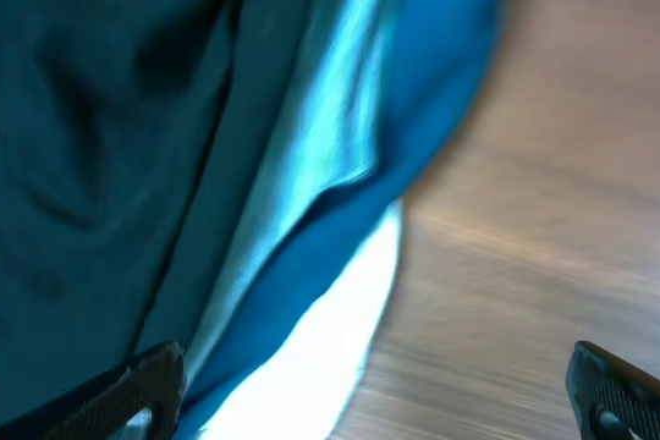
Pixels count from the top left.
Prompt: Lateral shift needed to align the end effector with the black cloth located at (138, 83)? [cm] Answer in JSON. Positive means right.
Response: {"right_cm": -10.2}

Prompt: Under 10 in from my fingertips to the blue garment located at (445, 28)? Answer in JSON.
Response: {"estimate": true}

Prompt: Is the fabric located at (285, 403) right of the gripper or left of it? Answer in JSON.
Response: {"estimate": "left"}

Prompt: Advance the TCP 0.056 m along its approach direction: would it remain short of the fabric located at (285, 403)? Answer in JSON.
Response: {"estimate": true}

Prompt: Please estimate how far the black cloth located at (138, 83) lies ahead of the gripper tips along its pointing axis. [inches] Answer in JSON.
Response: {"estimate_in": 4.2}

